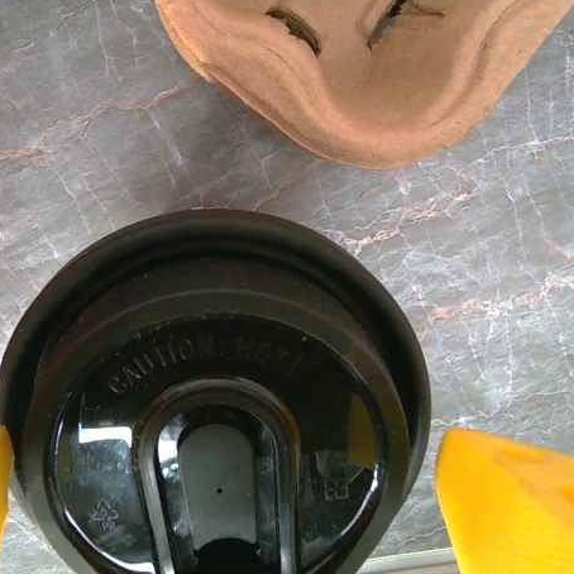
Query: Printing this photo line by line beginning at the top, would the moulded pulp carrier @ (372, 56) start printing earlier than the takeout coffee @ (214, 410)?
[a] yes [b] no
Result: [a]
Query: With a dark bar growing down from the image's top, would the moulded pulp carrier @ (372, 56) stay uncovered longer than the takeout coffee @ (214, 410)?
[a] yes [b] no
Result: [b]
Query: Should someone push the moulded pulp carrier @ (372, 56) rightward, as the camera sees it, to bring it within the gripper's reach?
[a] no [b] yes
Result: [a]
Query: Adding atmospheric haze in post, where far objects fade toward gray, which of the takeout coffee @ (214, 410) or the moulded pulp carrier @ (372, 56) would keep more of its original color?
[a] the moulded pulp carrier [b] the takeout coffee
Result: [b]
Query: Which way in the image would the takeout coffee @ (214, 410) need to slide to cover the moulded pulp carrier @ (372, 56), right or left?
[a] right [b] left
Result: [a]
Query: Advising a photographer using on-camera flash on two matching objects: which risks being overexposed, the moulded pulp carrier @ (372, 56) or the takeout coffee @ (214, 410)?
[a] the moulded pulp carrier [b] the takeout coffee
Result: [b]
